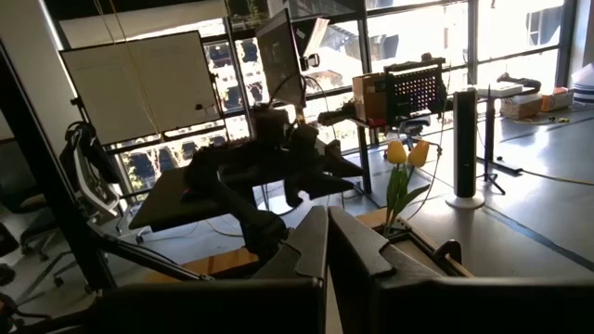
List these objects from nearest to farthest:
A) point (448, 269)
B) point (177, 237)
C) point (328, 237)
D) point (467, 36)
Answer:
point (328, 237)
point (448, 269)
point (177, 237)
point (467, 36)

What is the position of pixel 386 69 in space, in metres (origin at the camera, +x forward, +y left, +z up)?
(2.236, -0.625, 0.731)

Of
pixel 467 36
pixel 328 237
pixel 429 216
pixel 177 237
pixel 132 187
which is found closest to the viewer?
pixel 328 237

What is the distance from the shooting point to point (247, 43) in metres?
3.37

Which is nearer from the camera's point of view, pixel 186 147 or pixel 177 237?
pixel 177 237

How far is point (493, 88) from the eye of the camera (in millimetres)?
2525

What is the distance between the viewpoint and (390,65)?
2215mm

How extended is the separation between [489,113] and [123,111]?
3.51 m

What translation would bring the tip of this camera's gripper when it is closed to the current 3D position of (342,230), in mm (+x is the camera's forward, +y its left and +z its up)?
(-26, -1, 1)

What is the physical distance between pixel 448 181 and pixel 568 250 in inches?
45.76

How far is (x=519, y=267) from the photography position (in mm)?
1746

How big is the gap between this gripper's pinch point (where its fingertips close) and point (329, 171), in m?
0.47

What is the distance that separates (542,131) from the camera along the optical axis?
12.109ft

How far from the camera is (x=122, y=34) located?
297.0 centimetres

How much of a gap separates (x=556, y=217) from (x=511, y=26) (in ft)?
10.52

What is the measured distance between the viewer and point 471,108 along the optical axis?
2233 millimetres

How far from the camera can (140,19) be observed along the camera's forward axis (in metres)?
3.08

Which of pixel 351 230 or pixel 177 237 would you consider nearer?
pixel 351 230

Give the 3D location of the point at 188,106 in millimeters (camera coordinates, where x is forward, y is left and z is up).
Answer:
(3034, 1157, 617)

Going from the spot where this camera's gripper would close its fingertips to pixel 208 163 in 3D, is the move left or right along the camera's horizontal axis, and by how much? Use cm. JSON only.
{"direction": "left", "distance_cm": 23.5}

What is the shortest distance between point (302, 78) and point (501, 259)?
1696 millimetres

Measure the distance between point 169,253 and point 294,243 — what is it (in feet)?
8.98

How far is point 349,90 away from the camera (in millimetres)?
3716

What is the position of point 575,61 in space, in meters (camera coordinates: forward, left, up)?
(4.351, -3.996, 1.542)

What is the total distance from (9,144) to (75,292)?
5.313 ft

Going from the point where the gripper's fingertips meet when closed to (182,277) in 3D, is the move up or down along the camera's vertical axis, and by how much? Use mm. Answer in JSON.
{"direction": "down", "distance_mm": 233}

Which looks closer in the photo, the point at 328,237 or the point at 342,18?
the point at 328,237
